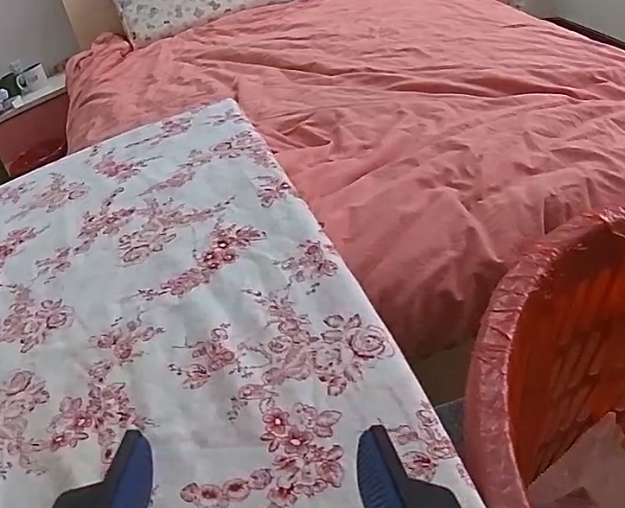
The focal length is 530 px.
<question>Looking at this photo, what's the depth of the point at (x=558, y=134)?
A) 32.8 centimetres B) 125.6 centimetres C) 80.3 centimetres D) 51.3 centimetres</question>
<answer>C) 80.3 centimetres</answer>
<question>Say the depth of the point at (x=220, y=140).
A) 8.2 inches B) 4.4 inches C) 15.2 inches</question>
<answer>C) 15.2 inches</answer>
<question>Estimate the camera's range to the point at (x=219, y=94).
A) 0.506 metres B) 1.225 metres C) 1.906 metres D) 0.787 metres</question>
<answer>B) 1.225 metres</answer>
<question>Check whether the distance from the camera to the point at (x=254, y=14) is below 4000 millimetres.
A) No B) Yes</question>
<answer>B) Yes</answer>
